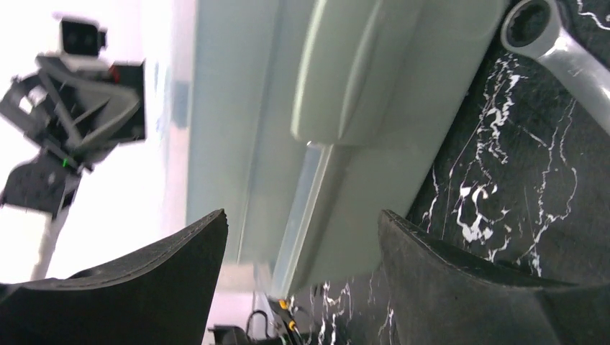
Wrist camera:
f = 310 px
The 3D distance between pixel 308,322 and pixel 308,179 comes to 374 millimeters.
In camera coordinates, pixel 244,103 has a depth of 187 millimeters.
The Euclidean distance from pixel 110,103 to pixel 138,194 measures 469 millimeters.
